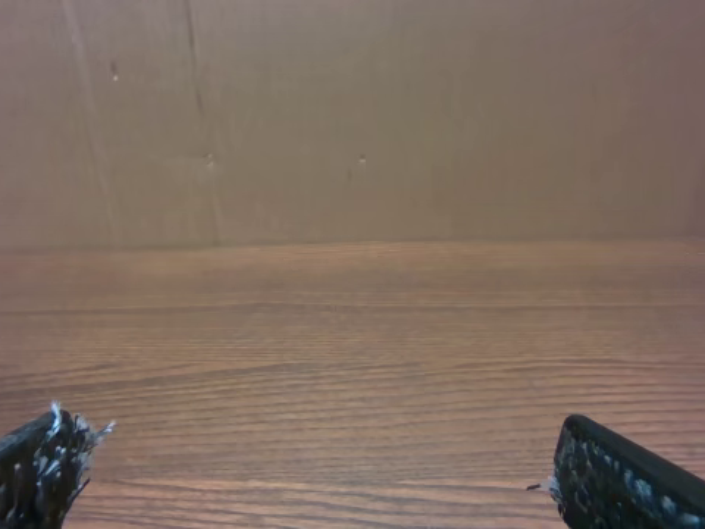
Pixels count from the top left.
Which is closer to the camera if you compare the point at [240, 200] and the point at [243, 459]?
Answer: point at [243, 459]
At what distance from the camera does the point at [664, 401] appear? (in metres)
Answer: 0.364
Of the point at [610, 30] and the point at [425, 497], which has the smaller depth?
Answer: point at [425, 497]
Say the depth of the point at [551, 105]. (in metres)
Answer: 0.570
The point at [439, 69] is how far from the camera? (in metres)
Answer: 0.551
